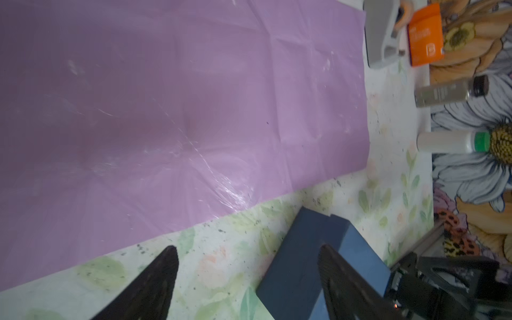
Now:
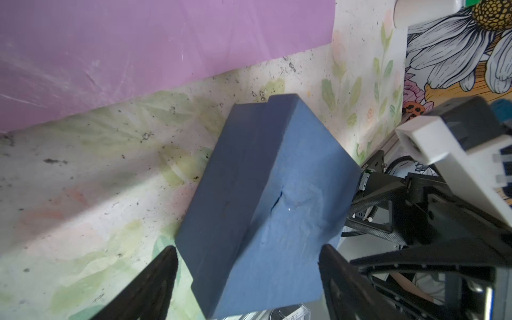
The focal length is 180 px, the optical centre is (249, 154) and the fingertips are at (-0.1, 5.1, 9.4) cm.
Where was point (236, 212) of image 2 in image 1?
[309, 285]
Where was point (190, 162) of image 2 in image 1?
[273, 240]
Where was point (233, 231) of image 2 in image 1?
[308, 297]
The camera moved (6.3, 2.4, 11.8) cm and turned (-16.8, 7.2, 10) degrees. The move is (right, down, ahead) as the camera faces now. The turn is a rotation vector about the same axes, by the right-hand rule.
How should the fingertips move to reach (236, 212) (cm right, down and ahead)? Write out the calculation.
Same point in image 1: (309, 285)
Lens distortion: small
Without the rotation = (309, 285) rotated by (16.8, -7.2, -10) degrees = (292, 206)
Disparity in x = 292 - 236 = 56 px
Pixels from centre = 292 - 249 = 43 px
Depth = (focal length * move right - pixels from centre * move ahead) / disparity = (180 * 6.3 - 43 * 11.8) / 56 = (1134 - 507.4) / 56 = 626.6 / 56 = 11.2 cm
Right of the camera ≈ -0.8 cm
Down from the camera ≈ 3.3 cm
From the fingertips = (right, down, depth) - fingertips = (-0.8, 3.3, 11.2) - (-0.1, 5.1, 9.4) = (-0.7, -1.8, 1.8) cm
Would the fingertips close on that exact spot? no
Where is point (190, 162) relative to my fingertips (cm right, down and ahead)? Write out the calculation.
Same point in image 1: (273, 240)
Lens distortion: small
Without the rotation = (273, 240) rotated by (16.8, -7.2, -10) degrees = (258, 178)
Disparity in x = 258 - 190 = 68 px
Pixels from centre = 258 - 249 = 9 px
Depth = (focal length * move right - pixels from centre * move ahead) / disparity = (180 * 6.3 - 9 * 11.8) / 68 = (1134 - 106.2) / 68 = 1027.8 / 68 = 15.1 cm
Right of the camera = (x - centre x) * depth / focal length = (190 - 249) * 15.1 / 180 = -4.9 cm
Down from the camera = (y - centre y) * depth / focal length = (162 - 154) * 15.1 / 180 = 0.7 cm
From the fingertips = (right, down, depth) - fingertips = (-4.9, 0.7, 15.1) - (-0.1, 5.1, 9.4) = (-4.8, -4.4, 5.7) cm
Would the fingertips close on that exact spot? no
